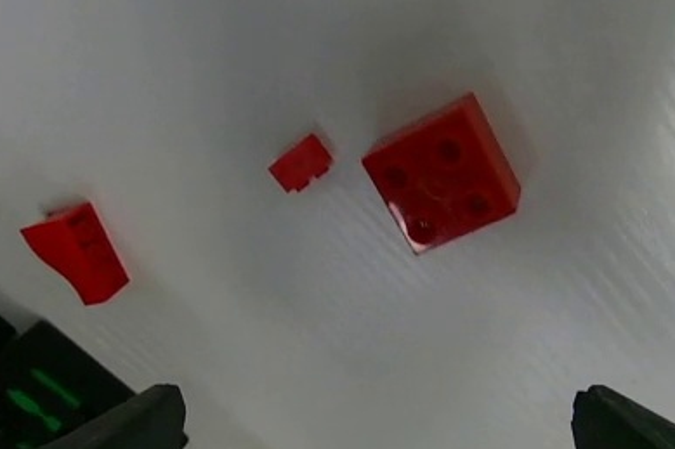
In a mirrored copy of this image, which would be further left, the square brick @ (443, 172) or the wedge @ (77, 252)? the square brick
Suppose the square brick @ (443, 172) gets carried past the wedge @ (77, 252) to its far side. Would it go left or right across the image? left
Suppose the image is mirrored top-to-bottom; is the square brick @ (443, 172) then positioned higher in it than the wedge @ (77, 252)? no
